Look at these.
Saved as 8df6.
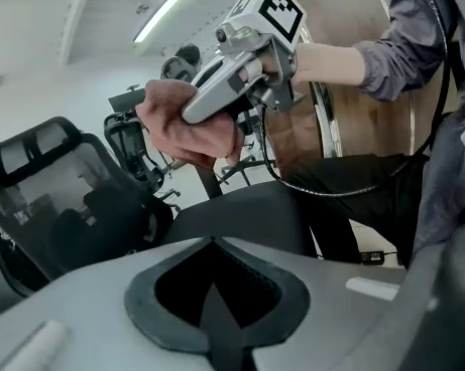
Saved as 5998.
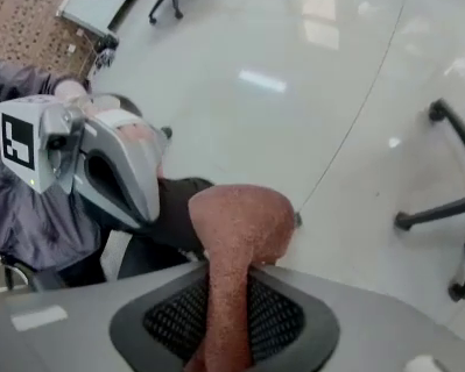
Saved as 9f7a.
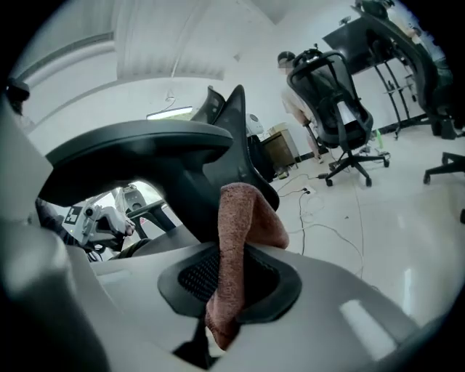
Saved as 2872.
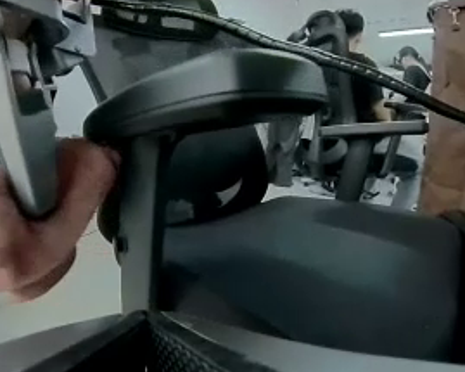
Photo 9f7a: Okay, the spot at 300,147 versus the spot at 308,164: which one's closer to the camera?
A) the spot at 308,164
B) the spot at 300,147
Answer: A)
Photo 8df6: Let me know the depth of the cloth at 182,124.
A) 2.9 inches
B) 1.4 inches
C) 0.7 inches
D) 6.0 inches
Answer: D)
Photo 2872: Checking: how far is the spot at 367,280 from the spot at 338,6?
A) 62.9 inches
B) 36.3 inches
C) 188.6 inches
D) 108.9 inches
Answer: C)
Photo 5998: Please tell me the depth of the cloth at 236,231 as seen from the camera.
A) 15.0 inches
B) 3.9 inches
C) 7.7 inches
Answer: B)
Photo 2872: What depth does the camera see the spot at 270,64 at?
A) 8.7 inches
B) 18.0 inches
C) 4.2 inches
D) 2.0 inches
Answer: C)
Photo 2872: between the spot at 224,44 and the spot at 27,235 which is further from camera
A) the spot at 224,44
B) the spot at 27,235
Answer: A)
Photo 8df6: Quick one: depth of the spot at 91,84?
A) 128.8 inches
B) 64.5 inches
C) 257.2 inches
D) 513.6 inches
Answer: B)
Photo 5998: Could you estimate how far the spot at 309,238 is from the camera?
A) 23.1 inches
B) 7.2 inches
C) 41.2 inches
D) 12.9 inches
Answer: A)
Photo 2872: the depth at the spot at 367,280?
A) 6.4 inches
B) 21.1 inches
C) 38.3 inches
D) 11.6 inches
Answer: D)
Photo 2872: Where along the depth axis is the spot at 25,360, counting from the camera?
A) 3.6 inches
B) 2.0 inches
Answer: B)
